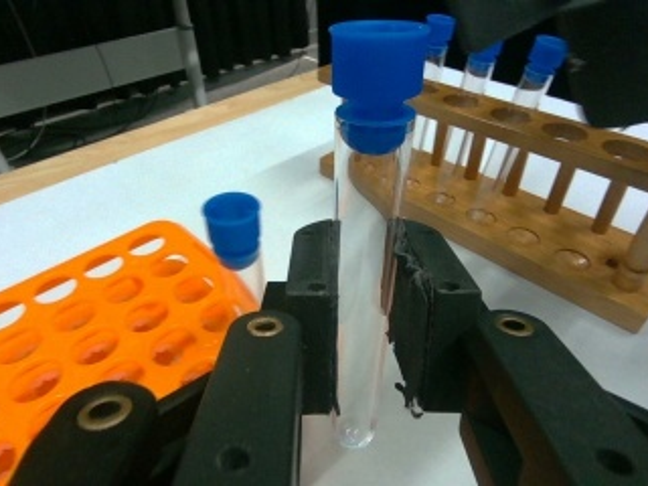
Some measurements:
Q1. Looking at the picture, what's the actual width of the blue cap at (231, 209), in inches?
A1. 0.5 inches

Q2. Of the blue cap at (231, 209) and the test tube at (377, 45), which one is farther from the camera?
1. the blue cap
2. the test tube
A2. 1

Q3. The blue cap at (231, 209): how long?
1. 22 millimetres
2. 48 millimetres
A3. 1

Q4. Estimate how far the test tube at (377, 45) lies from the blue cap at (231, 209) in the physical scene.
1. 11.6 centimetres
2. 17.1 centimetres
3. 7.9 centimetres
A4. 3

